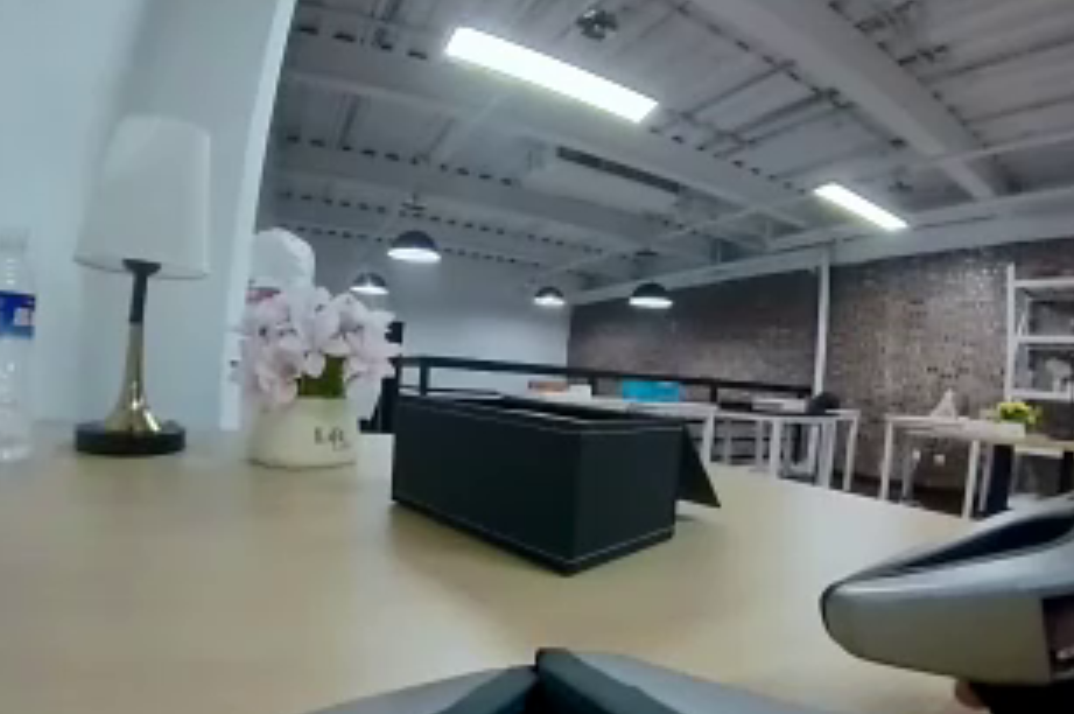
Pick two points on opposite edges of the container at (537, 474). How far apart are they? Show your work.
Actual size ≈ 22.6 cm
Edge pixels: (393, 461), (677, 503)
Apparent size = √((677 − 393)² + (503 − 461)²) = 287 px
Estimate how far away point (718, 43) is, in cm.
268.5
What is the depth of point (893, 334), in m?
3.971
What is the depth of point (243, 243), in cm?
116.2
